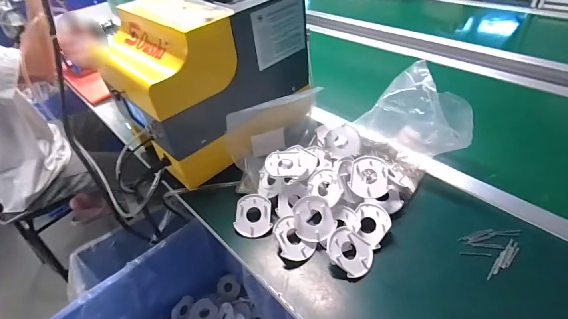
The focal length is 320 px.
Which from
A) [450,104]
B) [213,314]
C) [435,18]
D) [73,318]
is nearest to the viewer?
[450,104]

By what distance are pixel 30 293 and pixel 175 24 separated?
1444 millimetres

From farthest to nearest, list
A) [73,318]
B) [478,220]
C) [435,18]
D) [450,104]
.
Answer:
[435,18] → [73,318] → [450,104] → [478,220]

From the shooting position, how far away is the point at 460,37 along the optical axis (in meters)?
1.55

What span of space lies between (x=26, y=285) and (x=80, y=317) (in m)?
0.98

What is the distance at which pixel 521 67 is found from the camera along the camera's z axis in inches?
38.55

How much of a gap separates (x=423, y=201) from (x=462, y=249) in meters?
0.10

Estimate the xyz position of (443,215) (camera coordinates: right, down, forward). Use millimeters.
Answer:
(255, 90, 508)

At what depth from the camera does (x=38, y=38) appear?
835mm

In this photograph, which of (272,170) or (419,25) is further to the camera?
(419,25)

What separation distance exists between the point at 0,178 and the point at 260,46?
934 millimetres

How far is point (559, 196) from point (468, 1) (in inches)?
35.03

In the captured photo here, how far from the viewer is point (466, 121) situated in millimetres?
535

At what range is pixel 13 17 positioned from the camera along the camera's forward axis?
1.36m

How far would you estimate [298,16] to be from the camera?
0.58m

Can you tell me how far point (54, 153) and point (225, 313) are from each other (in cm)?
79.8

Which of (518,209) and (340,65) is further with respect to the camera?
(340,65)

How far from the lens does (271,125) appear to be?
615mm

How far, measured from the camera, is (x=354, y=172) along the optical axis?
0.52 m

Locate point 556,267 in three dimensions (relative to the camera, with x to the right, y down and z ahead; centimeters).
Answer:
(37.7, 14.9, 43.8)

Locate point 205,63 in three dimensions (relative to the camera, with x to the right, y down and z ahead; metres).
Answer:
(-0.121, -0.149, 0.492)

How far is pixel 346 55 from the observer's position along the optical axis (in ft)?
4.29

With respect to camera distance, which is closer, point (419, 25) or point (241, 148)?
point (241, 148)
